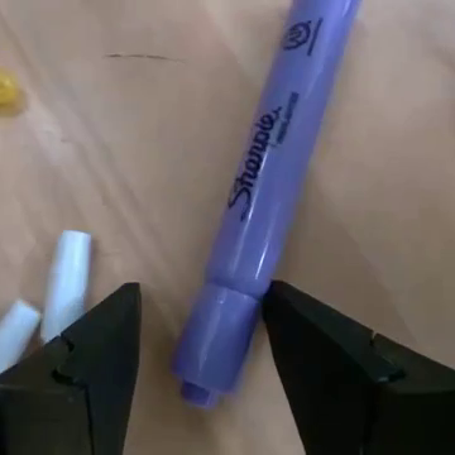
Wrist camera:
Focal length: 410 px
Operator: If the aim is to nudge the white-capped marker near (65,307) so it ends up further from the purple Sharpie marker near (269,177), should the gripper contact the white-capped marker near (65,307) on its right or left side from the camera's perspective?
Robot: Right
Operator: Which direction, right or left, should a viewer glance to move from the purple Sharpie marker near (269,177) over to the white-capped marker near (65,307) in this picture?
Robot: Left
